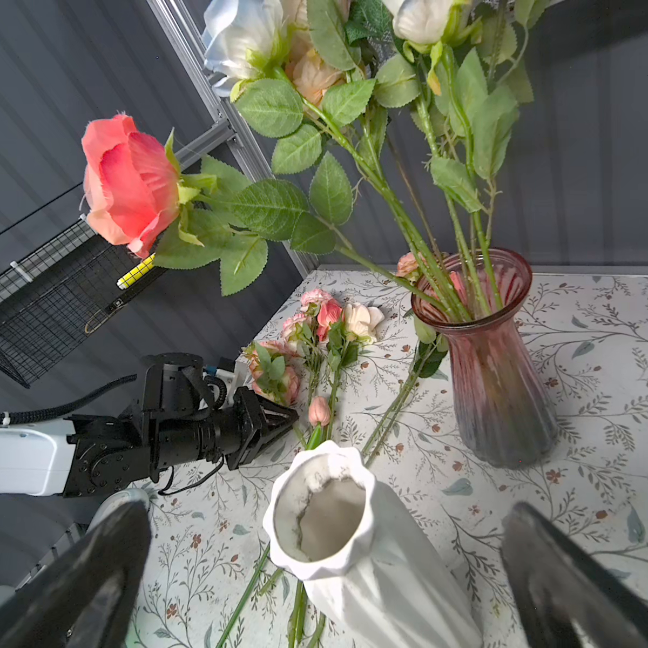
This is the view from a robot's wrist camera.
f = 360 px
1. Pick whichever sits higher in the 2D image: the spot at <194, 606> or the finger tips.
the finger tips
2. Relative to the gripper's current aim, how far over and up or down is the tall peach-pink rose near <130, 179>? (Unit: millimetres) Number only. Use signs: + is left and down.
111, -59
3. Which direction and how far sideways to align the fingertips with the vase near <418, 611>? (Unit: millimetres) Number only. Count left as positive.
-58
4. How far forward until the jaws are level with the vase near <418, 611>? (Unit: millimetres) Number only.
59
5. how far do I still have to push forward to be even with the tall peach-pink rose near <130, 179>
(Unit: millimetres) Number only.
162
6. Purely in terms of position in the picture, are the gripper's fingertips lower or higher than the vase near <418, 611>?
higher
